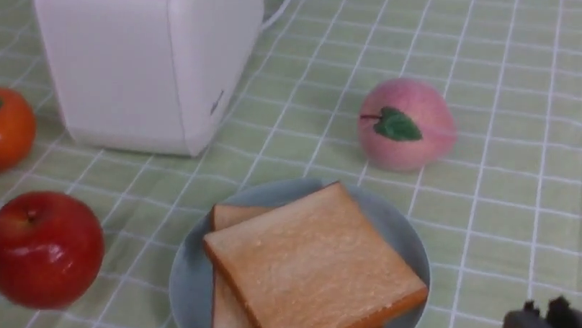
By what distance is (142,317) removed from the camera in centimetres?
46.6

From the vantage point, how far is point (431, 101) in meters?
0.53

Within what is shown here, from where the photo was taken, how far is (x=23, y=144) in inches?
22.87

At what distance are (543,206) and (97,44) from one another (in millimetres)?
374

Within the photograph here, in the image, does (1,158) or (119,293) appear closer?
(119,293)

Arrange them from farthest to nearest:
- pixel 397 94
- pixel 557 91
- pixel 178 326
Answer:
pixel 557 91
pixel 397 94
pixel 178 326

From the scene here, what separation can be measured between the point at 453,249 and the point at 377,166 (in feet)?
0.36

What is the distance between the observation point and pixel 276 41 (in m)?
0.74

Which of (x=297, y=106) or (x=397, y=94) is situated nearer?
(x=397, y=94)

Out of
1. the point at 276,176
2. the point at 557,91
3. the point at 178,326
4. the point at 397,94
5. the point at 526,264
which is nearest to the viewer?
the point at 178,326

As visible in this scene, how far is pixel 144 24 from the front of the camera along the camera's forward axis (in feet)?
1.61

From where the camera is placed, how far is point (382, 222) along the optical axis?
509 millimetres

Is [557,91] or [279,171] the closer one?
[279,171]

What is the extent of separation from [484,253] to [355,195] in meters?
0.11

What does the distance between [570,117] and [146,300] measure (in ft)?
1.35

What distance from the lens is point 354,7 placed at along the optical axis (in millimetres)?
783

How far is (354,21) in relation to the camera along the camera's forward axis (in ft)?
2.50

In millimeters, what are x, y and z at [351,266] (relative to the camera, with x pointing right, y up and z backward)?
(42, -71, -447)

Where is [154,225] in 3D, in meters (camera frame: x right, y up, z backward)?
(-0.113, -0.051, -0.536)

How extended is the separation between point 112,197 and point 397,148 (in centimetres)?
24.6

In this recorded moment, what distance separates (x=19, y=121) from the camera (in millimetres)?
576

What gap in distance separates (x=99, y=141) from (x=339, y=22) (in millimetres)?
321

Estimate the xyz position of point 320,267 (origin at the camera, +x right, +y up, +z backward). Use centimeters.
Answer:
(2.0, -7.2, -44.7)
